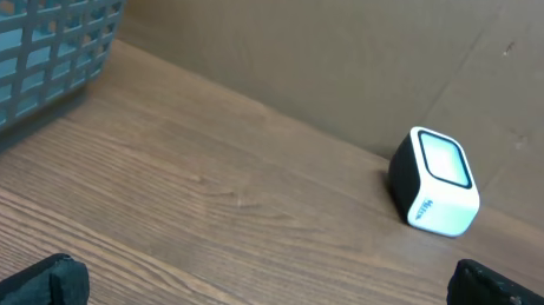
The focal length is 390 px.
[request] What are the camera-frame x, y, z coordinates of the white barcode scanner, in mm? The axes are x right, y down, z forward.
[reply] (204, 54, 464)
